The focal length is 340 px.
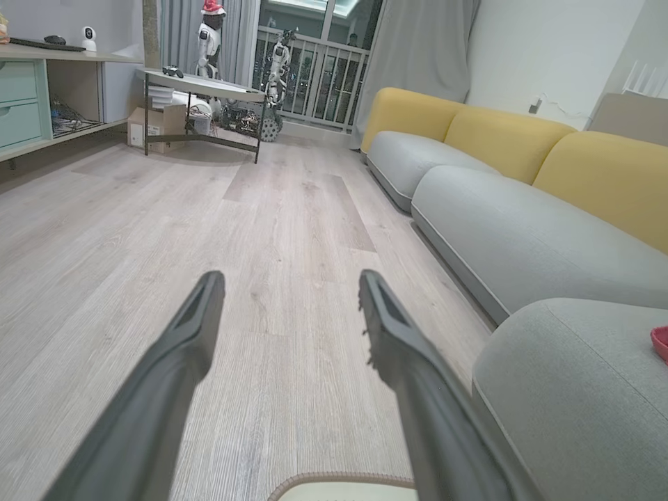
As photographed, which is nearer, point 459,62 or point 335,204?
point 335,204

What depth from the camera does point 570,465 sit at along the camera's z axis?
50.8cm

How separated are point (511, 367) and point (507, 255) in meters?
0.526

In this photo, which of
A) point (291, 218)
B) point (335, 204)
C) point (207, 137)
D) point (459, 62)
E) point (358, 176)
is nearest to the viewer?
point (291, 218)

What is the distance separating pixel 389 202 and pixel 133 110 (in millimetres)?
1646

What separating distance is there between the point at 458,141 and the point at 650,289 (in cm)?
200.0

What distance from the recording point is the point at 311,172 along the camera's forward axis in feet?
7.758

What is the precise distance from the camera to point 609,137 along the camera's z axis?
1565 mm

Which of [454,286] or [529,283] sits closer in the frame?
[529,283]

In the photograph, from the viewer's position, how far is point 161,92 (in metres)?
1.849

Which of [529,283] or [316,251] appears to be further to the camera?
[316,251]

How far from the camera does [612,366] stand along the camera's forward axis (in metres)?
0.514

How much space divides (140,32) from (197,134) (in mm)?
994

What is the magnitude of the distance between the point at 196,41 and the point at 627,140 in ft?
10.019

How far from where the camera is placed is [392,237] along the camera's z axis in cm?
164.3

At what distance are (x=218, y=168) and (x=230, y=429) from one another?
1.676 metres

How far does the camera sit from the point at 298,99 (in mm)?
3611

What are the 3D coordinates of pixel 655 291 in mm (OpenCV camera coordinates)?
(773, 98, 865)

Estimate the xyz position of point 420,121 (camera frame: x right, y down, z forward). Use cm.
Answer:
(69.5, -104.7, 279.3)

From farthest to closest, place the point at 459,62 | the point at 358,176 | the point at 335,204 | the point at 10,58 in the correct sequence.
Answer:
the point at 459,62, the point at 358,176, the point at 335,204, the point at 10,58

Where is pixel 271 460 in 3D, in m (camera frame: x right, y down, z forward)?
(-0.110, 0.372, 0.598)

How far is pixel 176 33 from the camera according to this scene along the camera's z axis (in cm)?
271.8

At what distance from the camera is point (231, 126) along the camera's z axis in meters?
3.018
